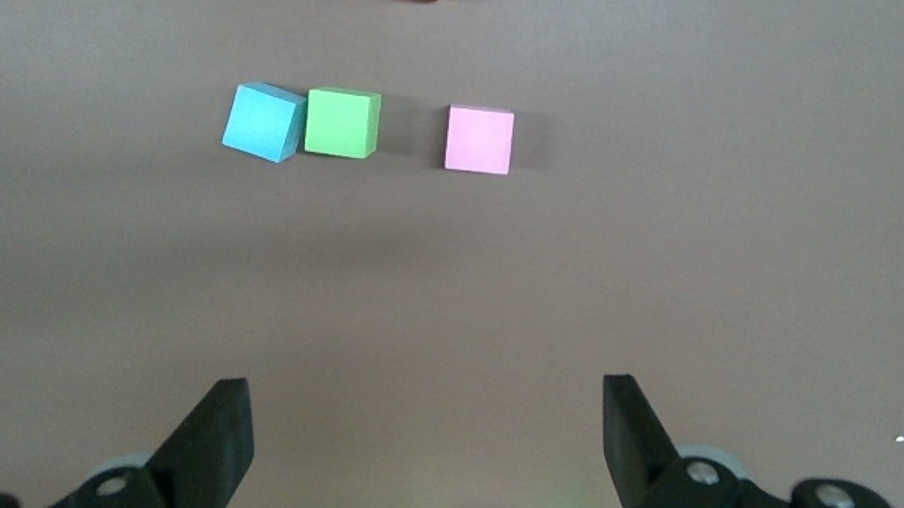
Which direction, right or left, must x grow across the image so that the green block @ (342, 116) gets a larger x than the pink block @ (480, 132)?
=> left
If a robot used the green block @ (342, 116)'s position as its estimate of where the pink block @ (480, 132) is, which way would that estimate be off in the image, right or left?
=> left
